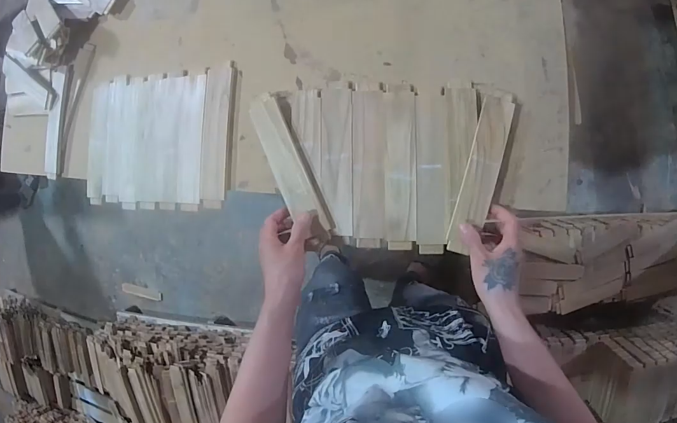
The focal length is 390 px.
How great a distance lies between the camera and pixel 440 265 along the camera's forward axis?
1.346 meters

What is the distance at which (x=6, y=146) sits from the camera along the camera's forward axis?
0.715 m

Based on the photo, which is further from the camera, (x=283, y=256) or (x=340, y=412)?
(x=283, y=256)

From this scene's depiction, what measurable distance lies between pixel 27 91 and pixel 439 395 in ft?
3.165

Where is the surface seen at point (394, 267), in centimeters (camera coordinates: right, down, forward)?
(19.9, 19.9, 136.9)

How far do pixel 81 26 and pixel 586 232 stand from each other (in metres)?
1.424

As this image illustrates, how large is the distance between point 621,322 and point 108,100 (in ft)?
5.278

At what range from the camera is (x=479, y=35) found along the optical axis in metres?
0.531

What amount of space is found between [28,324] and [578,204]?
8.715 feet

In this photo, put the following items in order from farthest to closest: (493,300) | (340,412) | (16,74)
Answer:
(16,74) > (493,300) > (340,412)

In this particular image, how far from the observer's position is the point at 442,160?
0.541 m

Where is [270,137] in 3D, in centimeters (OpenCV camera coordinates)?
(-10.3, -11.0, 57.5)

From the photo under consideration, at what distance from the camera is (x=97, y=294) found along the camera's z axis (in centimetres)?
165.0

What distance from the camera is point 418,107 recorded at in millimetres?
547

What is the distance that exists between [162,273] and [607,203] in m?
1.865

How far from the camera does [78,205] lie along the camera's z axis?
5.369 ft

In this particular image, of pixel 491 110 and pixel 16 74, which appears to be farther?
pixel 16 74

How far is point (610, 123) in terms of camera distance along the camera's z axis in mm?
1235

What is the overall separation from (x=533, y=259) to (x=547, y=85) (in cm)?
66.3

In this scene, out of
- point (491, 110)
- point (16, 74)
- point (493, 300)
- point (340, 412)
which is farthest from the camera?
point (16, 74)

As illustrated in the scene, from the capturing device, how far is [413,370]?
0.381 metres

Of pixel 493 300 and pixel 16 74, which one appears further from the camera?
pixel 16 74

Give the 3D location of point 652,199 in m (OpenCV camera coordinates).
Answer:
(1.290, -0.024, 1.230)
